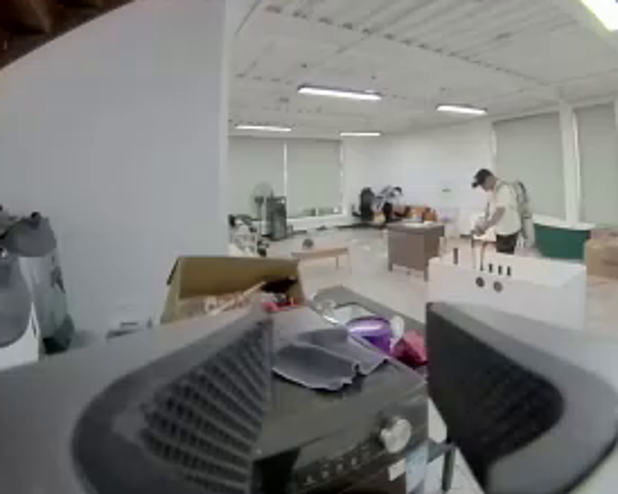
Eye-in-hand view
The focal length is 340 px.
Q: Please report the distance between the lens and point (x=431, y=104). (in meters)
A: Maybe 4.51 meters.
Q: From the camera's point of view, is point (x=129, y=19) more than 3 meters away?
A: no
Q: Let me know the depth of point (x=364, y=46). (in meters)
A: Depth: 2.70 meters.
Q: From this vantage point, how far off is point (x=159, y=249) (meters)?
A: 1.71 meters or so.
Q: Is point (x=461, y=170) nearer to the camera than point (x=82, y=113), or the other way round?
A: Looks like point (x=82, y=113).
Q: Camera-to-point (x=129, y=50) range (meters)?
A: Maybe 1.40 meters.
